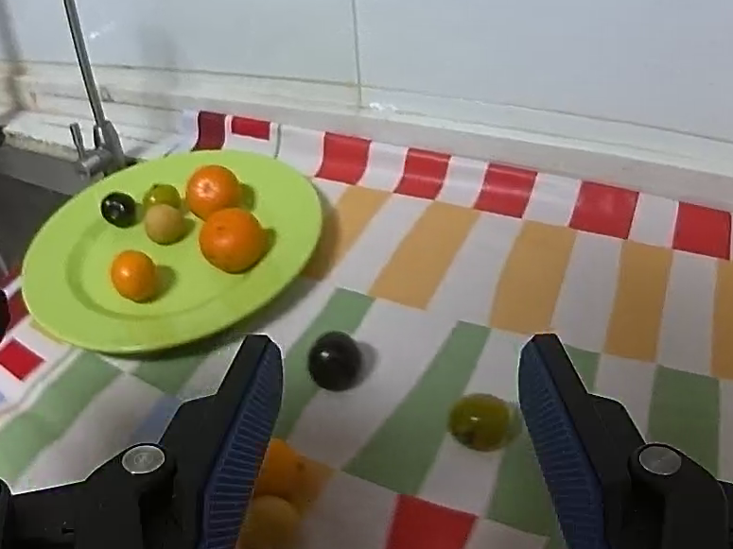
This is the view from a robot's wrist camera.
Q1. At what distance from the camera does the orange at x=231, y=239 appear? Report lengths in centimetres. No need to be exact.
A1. 35 cm

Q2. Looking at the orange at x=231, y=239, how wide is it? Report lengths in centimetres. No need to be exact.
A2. 4 cm

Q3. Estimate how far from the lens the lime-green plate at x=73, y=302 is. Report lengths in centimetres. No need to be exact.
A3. 33 cm

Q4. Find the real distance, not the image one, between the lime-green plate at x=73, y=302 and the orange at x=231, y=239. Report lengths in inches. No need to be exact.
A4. 5 in

